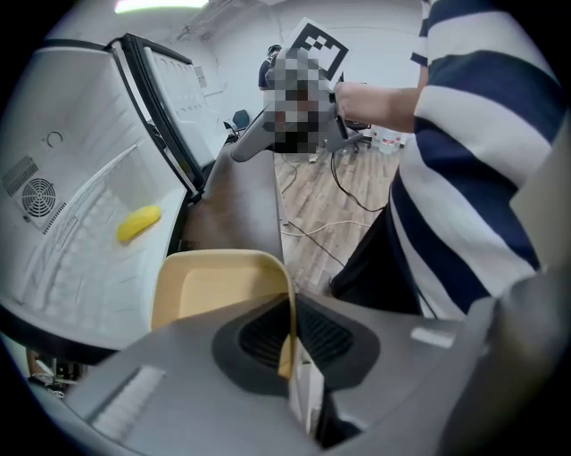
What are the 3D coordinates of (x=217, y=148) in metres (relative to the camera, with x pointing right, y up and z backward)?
(-0.250, 0.282, -0.403)

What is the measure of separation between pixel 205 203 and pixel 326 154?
2200 millimetres

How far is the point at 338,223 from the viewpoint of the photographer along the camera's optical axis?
47.72 inches

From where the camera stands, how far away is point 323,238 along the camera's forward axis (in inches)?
45.14

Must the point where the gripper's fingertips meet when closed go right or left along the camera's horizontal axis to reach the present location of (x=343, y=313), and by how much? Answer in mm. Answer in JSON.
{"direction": "right", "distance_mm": 25}

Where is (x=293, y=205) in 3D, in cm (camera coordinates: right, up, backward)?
(5.3, 23.9, -141.2)

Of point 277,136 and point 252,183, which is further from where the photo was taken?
point 252,183

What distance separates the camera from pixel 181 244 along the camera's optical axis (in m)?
0.244

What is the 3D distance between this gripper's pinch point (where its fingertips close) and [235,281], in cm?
7.4

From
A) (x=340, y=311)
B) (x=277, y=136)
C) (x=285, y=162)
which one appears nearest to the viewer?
(x=340, y=311)

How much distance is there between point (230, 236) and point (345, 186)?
1.564 metres

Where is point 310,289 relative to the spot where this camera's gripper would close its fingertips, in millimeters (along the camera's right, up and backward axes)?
(156, -396, -801)

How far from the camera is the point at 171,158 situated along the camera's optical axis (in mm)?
264

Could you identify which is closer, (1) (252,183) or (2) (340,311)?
(2) (340,311)

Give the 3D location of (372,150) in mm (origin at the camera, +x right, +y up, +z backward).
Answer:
(1529, 1399, -2011)

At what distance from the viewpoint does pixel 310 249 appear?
1.096 meters

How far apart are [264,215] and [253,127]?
17.8 centimetres

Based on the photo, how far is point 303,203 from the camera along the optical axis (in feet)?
4.637

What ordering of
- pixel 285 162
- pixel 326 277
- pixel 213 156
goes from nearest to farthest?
pixel 213 156
pixel 326 277
pixel 285 162

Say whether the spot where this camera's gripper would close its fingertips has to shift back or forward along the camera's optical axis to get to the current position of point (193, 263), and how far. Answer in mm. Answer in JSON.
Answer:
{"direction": "forward", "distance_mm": 31}

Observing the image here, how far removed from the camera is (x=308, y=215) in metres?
1.312

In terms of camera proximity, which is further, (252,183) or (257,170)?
(257,170)

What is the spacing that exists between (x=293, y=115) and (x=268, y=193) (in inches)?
8.54

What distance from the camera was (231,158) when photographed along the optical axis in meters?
0.515

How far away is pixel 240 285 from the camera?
14.0 cm

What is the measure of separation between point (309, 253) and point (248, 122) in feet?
11.273

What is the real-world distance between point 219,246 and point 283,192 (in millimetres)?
1376
